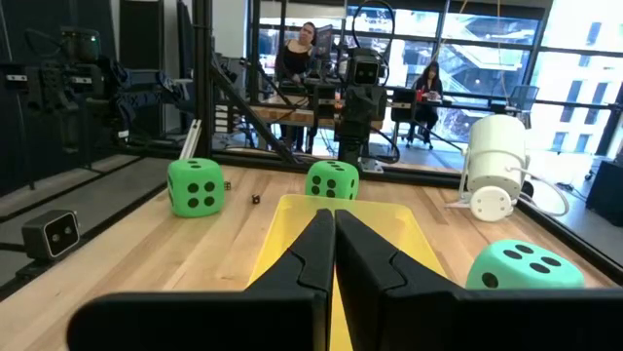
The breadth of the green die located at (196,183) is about 8.6 cm.
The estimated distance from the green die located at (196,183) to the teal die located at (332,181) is 21.8 cm.
